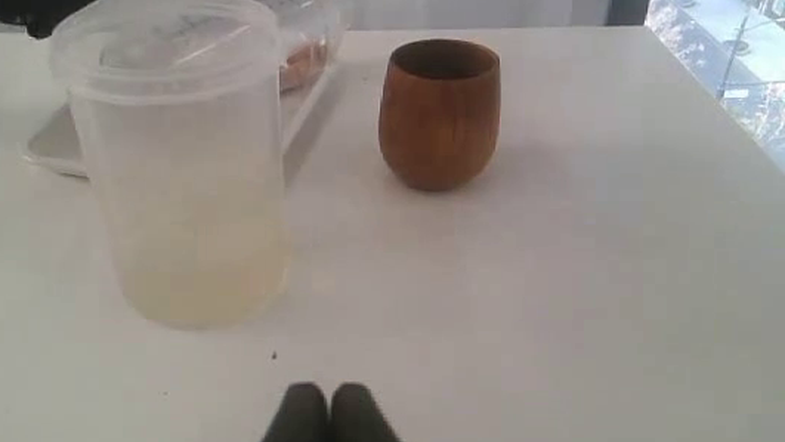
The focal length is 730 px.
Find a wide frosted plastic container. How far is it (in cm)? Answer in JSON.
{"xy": [172, 77], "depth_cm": 27.9}
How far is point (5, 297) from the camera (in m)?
0.40
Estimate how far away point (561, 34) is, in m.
0.69
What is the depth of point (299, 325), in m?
0.37
